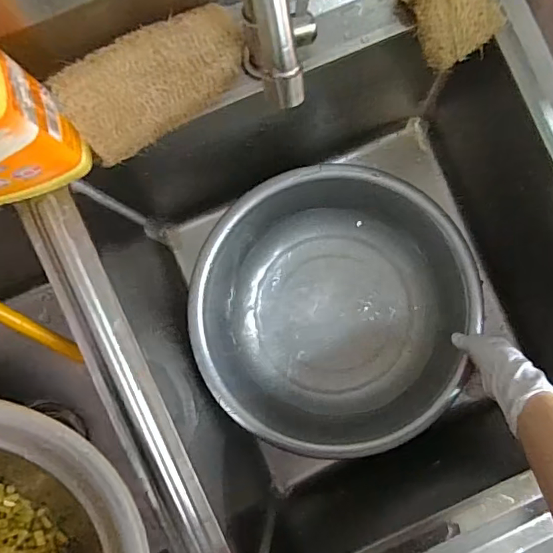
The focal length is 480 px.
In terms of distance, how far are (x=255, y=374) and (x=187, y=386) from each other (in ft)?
0.375

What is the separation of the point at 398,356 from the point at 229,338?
249mm

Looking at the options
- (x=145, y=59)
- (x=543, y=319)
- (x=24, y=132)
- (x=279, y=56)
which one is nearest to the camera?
(x=279, y=56)

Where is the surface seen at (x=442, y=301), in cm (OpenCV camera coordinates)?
(24.1, 3.6, 67.1)

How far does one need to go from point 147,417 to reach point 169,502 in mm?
81

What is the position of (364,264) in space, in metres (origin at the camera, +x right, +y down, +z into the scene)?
(0.133, -0.017, 0.709)

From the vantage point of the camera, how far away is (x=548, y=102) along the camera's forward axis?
1.522 feet

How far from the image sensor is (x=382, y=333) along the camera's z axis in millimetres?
700

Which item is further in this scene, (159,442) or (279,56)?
(159,442)

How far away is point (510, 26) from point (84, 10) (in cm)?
38.9

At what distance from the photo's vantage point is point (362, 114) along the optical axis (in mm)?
729

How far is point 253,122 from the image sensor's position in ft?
2.435

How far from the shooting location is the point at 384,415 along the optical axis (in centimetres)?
67.6

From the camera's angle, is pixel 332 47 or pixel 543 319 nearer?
pixel 332 47

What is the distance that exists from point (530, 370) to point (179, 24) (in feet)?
1.516

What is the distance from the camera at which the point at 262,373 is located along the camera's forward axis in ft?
2.272

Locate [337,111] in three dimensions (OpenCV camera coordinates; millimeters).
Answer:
(94, -243, 729)

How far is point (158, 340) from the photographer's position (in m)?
0.626

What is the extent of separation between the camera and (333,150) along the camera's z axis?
76.0cm

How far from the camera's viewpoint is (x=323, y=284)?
0.714 m

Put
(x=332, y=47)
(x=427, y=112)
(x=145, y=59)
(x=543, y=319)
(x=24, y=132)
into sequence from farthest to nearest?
(x=427, y=112), (x=543, y=319), (x=332, y=47), (x=145, y=59), (x=24, y=132)

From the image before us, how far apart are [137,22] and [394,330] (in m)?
0.494

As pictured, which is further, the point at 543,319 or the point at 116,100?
the point at 543,319
